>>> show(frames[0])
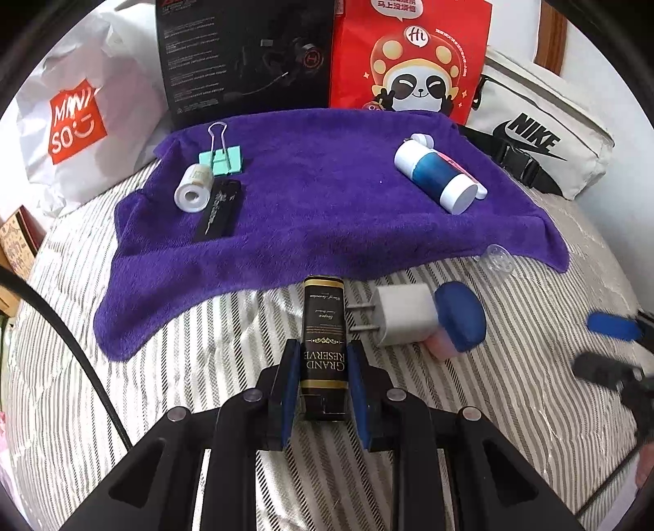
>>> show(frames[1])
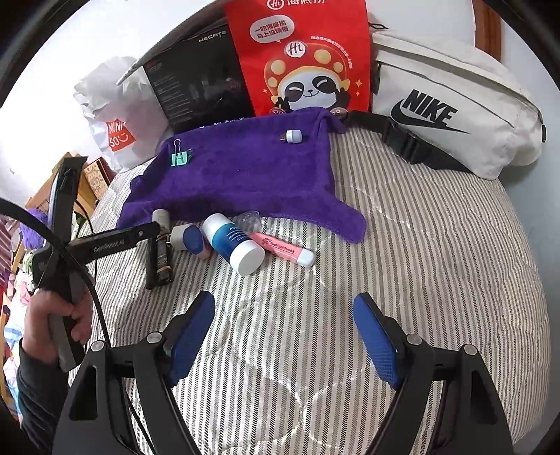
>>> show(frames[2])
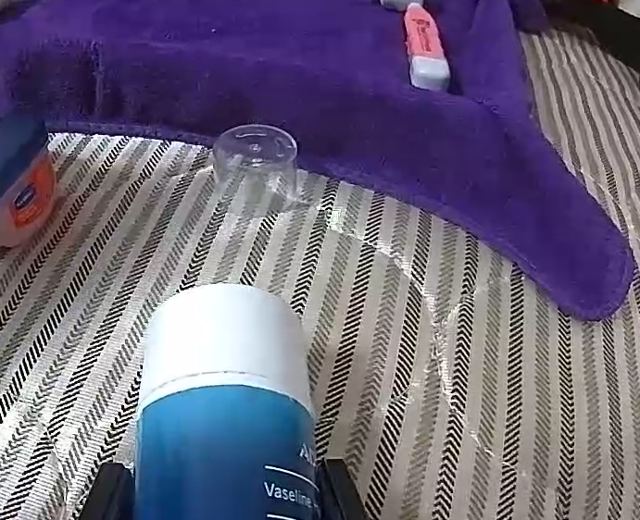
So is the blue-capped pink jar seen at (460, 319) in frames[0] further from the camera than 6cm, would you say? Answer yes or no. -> Yes.
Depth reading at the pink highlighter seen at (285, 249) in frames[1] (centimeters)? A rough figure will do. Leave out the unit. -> 22
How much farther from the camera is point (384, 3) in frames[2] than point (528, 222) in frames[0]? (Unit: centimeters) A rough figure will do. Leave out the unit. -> 15
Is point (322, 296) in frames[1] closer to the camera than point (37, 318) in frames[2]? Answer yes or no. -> No.
